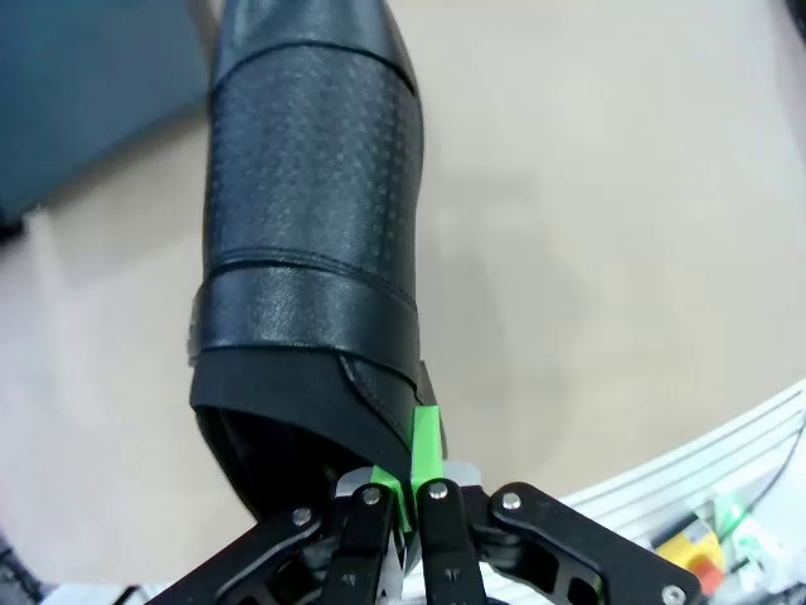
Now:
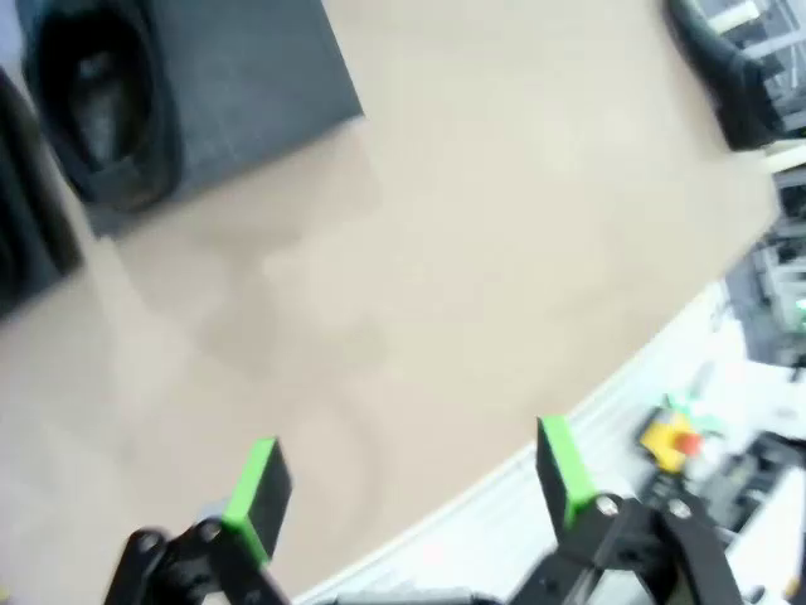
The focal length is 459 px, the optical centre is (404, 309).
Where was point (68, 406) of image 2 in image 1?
[10, 352]
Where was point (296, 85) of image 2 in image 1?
[150, 71]
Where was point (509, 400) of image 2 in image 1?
hidden
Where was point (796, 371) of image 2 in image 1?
out of view
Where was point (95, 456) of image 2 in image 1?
[23, 399]
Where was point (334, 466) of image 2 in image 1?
[200, 480]
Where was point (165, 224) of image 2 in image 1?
[82, 207]
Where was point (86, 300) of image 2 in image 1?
[26, 266]
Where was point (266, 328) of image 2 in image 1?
[148, 325]
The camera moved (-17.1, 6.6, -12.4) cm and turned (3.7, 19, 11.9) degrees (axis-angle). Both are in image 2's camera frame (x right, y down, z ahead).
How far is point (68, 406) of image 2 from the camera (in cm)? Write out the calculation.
Same point in image 1: (10, 352)
Lens distortion: too large to triangulate
Depth by eye ≈ 30.5 cm
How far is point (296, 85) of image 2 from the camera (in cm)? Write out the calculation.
Same point in image 1: (150, 71)
Lens distortion: too large to triangulate
Depth by eye ≈ 28.9 cm
